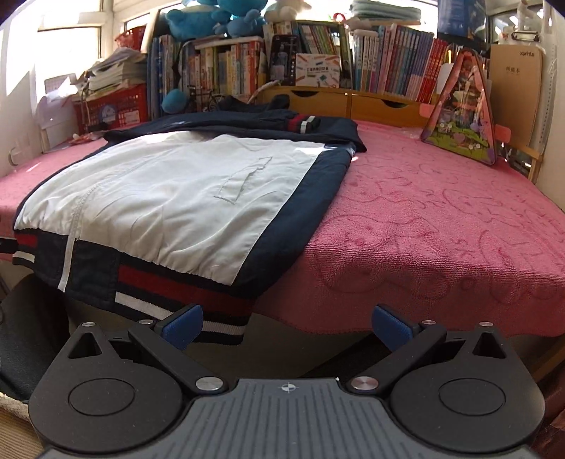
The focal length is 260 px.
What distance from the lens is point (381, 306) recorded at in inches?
4.76

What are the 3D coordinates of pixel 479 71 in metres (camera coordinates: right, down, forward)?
(0.380, -0.342, 0.336)

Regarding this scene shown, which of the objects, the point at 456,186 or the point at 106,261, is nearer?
the point at 106,261

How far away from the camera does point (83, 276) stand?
0.175 m

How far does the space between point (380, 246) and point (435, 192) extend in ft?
0.493

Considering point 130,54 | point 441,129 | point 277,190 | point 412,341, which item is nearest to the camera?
point 412,341

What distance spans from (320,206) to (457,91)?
486mm

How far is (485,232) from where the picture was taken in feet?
0.637

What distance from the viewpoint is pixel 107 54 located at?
723 mm

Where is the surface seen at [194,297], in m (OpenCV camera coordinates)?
(-0.064, 0.037, 0.169)

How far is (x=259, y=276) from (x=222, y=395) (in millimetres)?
115

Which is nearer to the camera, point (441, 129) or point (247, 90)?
point (441, 129)

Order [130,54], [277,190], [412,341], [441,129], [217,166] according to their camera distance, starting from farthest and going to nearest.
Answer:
[130,54] > [441,129] > [217,166] > [277,190] > [412,341]

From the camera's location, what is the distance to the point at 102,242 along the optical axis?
178 mm

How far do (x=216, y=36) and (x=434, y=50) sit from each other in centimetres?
62.6

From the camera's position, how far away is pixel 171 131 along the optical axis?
414 millimetres

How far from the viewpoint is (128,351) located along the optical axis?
0.074 metres

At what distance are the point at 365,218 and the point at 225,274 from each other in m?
0.115

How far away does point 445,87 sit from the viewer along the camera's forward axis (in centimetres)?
41.0

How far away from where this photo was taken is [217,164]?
281 millimetres

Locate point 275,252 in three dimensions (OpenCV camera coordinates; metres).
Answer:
(-0.008, 0.006, 0.169)

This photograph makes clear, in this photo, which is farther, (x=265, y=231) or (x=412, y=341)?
(x=265, y=231)
